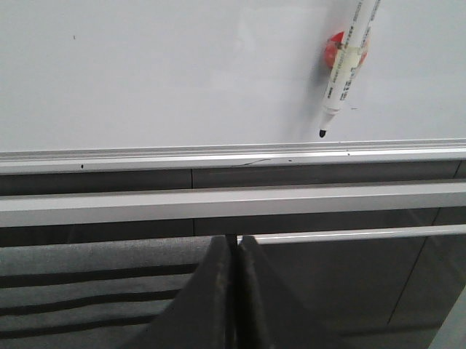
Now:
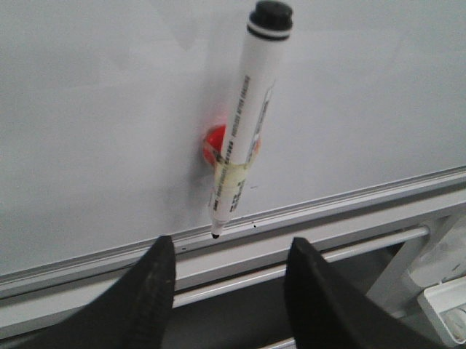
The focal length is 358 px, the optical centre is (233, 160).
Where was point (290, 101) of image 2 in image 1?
[396, 17]
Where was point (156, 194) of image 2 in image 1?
[280, 92]
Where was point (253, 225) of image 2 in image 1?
[347, 153]
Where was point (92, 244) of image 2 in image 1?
[223, 135]
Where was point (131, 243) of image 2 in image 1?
[250, 144]
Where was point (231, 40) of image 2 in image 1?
out of view
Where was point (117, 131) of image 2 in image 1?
[270, 19]
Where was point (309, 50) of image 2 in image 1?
out of view
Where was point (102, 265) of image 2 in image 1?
[225, 158]
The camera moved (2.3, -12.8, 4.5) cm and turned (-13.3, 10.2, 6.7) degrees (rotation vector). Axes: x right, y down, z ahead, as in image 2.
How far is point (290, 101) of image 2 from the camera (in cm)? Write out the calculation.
In image 1: (396, 17)
Lens distortion: small
Corrected for the turn = (396, 17) rotated by (13.3, -10.2, -6.7) degrees = (317, -95)
Shift in y = -95 - 101 = -196 px
Pixels from centre = -95 - 160 = -255 px
Depth = (focal length * move down - pixels from centre * move ahead) / shift = (358 * (-12.8) - (-255) * 4.5) / (-196) = (-4582.4 - (-1147.5)) / (-196) = -3434.9 / (-196) = 17.5 cm
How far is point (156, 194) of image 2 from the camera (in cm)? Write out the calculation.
In image 1: (280, 92)
Lens distortion: small
Corrected for the turn = (280, 92) rotated by (13.3, -10.2, -6.7) degrees = (203, -1)
Shift in y = -1 - 194 = -195 px
Pixels from centre = -1 - 160 = -161 px
Depth = (focal length * move down - pixels from centre * move ahead) / shift = (358 * (-12.8) - (-161) * 4.5) / (-195) = (-4582.4 - (-724.5)) / (-195) = -3857.9 / (-195) = 19.8 cm
